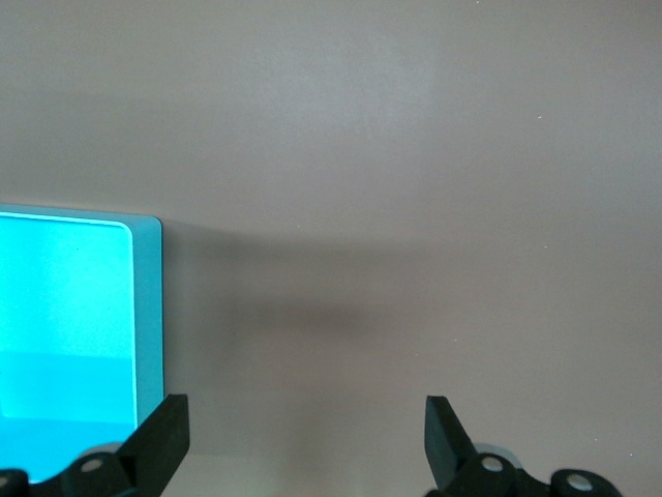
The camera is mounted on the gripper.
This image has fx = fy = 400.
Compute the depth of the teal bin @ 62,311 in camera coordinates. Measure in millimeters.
roughly 529 millimeters
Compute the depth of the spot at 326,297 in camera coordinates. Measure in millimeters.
roughly 534 millimeters
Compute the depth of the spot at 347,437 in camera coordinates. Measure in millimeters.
roughly 582 millimeters
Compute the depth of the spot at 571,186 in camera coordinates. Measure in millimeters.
roughly 510 millimeters
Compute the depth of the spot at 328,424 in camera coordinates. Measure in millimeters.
roughly 576 millimeters
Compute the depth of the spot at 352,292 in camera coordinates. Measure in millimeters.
roughly 533 millimeters
